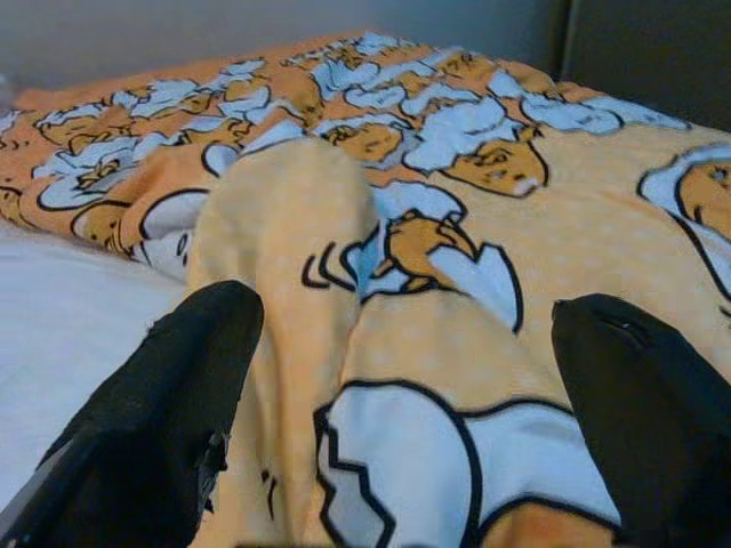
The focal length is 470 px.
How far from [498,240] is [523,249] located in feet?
0.080

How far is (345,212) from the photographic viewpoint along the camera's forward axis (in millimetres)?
361

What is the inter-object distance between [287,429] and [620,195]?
38.4 cm

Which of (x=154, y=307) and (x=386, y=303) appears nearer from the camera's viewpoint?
(x=386, y=303)

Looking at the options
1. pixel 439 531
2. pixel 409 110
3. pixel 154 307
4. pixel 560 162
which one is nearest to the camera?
pixel 439 531

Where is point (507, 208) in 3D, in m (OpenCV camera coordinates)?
(0.134, -0.064, 0.460)

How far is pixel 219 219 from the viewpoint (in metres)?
0.365

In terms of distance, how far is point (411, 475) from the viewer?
0.248m

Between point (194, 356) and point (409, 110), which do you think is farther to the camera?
point (409, 110)

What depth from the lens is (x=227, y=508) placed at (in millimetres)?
233

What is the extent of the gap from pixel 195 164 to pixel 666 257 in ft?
1.414

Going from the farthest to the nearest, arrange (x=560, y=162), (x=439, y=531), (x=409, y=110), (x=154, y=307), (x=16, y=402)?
(x=409, y=110) → (x=560, y=162) → (x=154, y=307) → (x=16, y=402) → (x=439, y=531)

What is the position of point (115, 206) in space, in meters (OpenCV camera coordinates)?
(-0.264, -0.069, 0.479)

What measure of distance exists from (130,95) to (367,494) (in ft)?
3.274

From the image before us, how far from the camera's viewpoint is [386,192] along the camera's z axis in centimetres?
50.8

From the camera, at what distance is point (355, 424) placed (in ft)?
0.867

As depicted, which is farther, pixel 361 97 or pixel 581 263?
pixel 361 97

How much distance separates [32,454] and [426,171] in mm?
440

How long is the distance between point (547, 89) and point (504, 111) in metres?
0.125

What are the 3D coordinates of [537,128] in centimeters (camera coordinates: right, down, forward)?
(21.3, -18.6, 60.0)

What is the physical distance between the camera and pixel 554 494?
0.237 m

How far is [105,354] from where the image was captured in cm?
38.6

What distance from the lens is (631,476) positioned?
7.4cm
